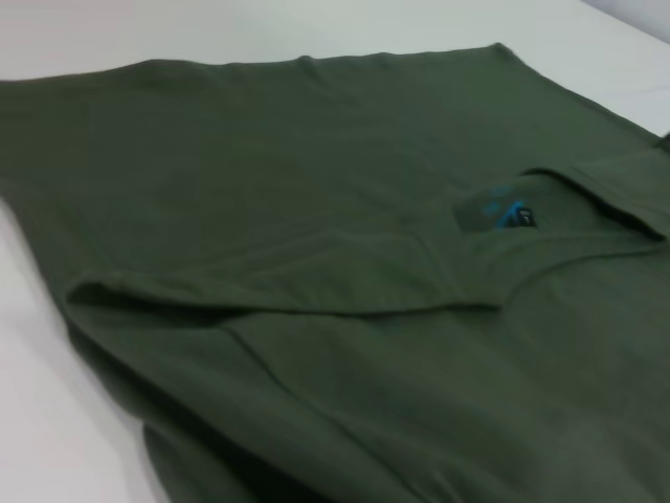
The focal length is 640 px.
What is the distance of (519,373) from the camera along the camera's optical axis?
0.296 meters

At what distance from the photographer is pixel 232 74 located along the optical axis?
0.488m

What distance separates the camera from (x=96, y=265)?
11.56 inches

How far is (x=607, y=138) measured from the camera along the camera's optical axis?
0.538 metres

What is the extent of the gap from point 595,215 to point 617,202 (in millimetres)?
24

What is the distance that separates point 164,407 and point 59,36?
350mm

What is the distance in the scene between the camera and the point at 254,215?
0.351 m

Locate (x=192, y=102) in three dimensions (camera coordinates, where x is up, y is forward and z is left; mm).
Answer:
(105, 438, 93)

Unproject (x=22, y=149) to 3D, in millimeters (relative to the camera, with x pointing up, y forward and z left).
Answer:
(59, 355, 169)

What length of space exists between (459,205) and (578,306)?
0.322ft

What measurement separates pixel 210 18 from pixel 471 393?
43.1 cm

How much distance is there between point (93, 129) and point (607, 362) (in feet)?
1.027

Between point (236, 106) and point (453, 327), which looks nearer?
point (453, 327)

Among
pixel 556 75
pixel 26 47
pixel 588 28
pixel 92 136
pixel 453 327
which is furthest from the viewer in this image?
pixel 588 28

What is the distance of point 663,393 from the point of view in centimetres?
30.4

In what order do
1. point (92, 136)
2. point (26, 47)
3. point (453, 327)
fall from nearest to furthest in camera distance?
1. point (453, 327)
2. point (92, 136)
3. point (26, 47)

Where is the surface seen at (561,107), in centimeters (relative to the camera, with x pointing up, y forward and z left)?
(13.2, 57.5, -20.9)

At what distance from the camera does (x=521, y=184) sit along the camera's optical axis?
1.449 ft

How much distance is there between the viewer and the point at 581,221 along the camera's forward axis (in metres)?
0.421

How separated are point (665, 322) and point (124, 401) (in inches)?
10.93

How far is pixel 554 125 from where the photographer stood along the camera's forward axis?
1.775 feet

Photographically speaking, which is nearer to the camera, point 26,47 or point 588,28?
point 26,47

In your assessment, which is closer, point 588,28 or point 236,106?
point 236,106
